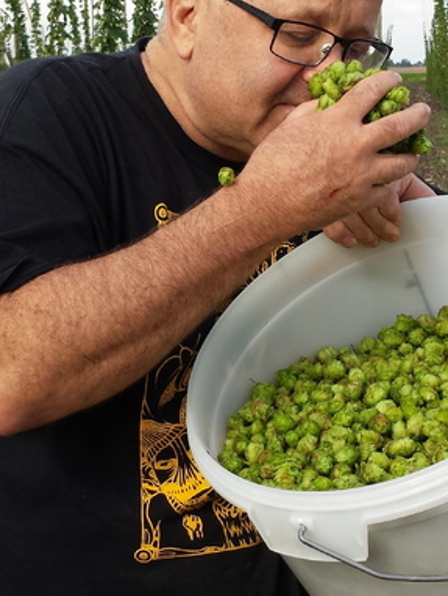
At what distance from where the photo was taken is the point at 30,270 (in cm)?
141

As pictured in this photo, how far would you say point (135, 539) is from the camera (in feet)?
5.45

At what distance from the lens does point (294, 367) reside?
1.88 m

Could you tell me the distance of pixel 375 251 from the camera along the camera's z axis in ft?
6.31

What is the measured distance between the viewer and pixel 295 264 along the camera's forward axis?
6.15ft

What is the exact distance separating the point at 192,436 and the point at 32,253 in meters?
0.36

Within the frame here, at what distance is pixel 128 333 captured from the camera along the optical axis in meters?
1.41

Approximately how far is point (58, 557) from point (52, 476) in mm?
126

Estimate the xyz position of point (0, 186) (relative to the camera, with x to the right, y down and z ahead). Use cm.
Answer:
(-30, -15, 149)

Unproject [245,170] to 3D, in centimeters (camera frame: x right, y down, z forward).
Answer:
(3, -17, 147)

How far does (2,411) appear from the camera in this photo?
1417mm

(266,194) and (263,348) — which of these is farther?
(263,348)

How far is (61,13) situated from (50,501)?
729 cm

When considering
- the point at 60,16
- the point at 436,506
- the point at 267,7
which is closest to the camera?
the point at 436,506

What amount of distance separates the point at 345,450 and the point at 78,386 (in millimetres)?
416

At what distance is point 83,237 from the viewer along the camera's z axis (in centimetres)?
154

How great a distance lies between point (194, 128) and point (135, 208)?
168 mm

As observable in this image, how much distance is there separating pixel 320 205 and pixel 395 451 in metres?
0.38

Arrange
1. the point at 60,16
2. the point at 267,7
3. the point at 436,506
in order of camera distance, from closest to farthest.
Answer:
the point at 436,506 → the point at 267,7 → the point at 60,16

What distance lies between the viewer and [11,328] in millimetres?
1394

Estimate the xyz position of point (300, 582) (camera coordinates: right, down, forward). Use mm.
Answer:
(115, 427, 1701)

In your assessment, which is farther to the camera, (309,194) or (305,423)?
(305,423)

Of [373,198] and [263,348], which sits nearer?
[373,198]
